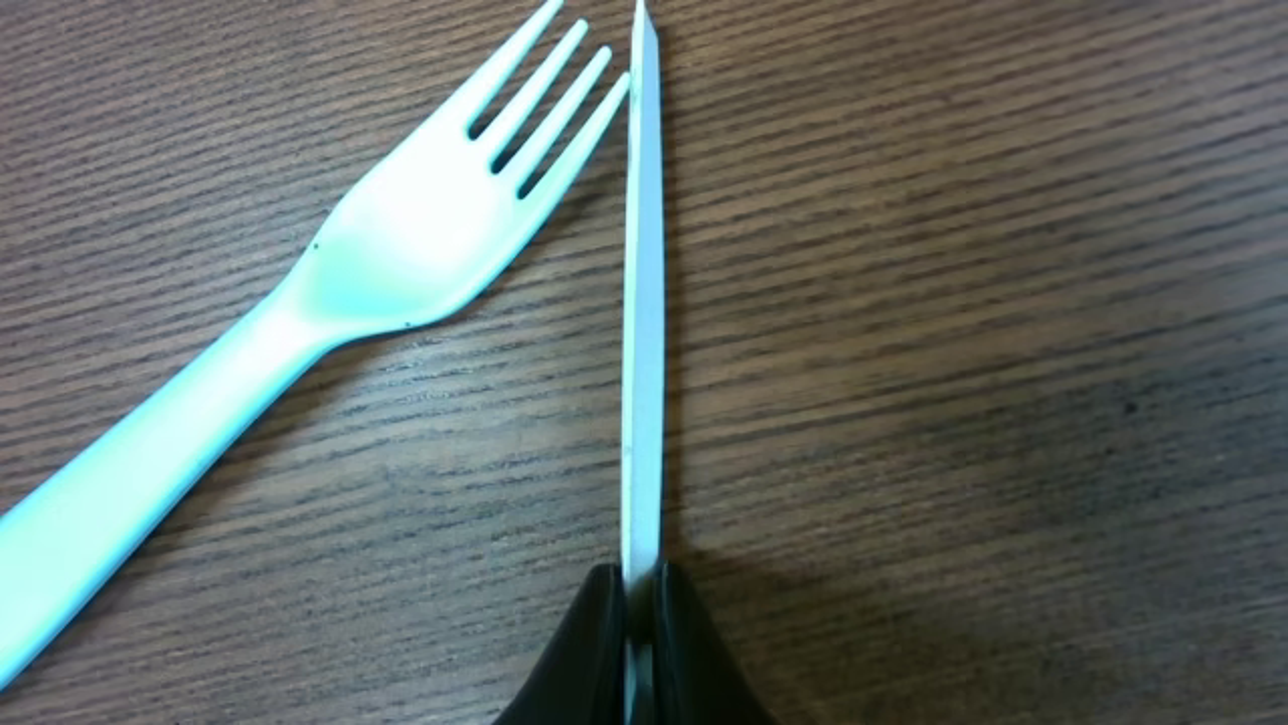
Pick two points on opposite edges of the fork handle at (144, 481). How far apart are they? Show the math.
Real size ≈ 1.6 cm
Edges: (99, 438), (170, 507)
Apparent size = √((170 - 99)² + (507 - 438)²) = 99 px
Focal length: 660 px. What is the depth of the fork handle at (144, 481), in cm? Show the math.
Depth = focal length × real size / apparent size = 660 × 1.6 / 99 = 10.7 cm
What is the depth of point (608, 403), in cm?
10.1
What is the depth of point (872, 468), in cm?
9.6
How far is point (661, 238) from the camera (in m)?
0.099
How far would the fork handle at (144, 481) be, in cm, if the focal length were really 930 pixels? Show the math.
Depth = focal length × real size / apparent size = 930 × 1.6 / 99 = 15.0 cm
